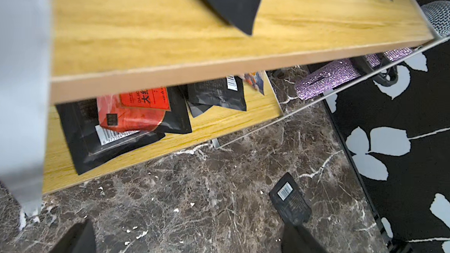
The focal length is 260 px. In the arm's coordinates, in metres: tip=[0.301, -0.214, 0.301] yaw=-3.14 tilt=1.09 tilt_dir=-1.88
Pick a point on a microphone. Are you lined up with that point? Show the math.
Microphone: pixel (446, 16)
Where the gripper would land if lowered straight down: (77, 249)
Gap right in the image ≈ 0.322 m
Gap up in the image ≈ 0.227 m
Image right, in the arm's axes = (cos(yaw), sin(yaw)) = (cos(-3.14), sin(-3.14)) = (-1.000, -0.002)
Image up, in the arm's axes = (-sin(yaw), cos(yaw)) = (0.002, -1.000)
Move = gap right * image right + gap up * image up = 0.322 * (-1.000, -0.002) + 0.227 * (0.002, -1.000) = (-0.322, -0.228) m
New position = tip + move = (0.301, -0.214) + (-0.322, -0.228) = (-0.021, -0.442) m
Distance to move = sqrt((-0.322)^2 + (-0.228)^2) = 0.395 m
Lined up (within 0.02 m)? 0.395 >= 0.02, so no
